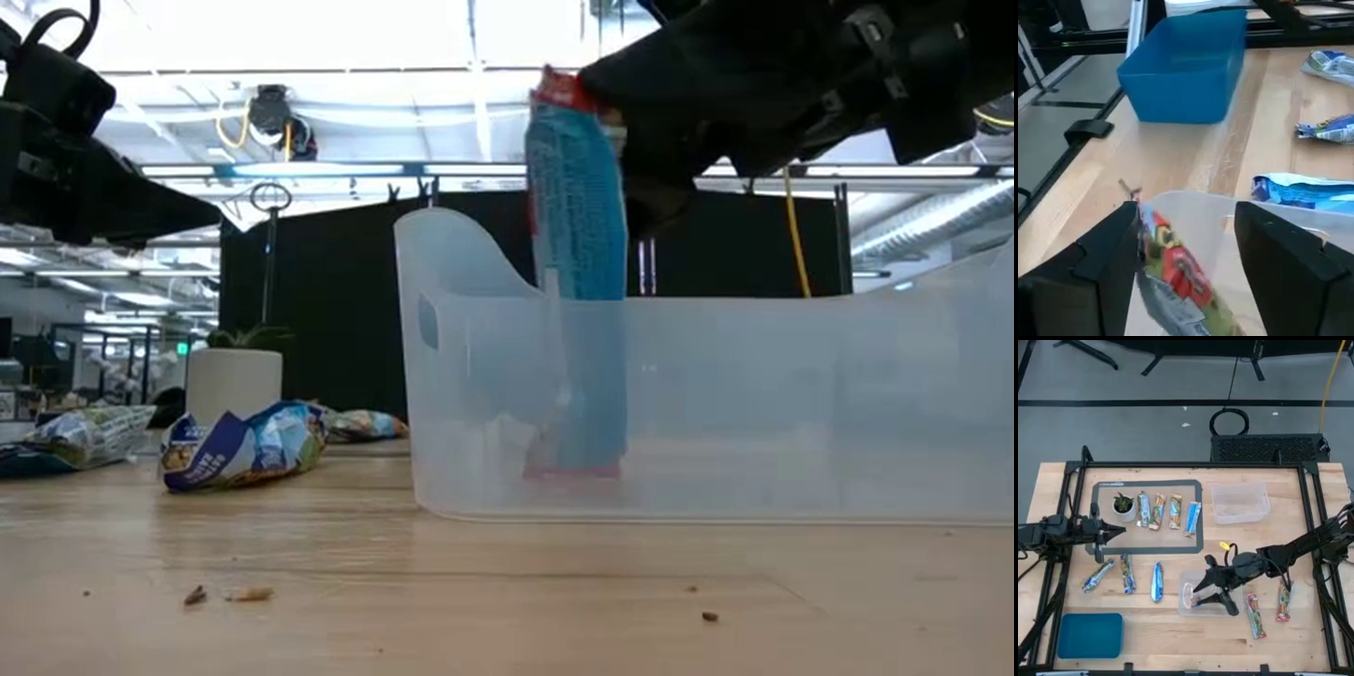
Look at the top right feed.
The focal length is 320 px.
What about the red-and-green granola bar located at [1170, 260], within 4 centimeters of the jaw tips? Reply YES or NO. YES.
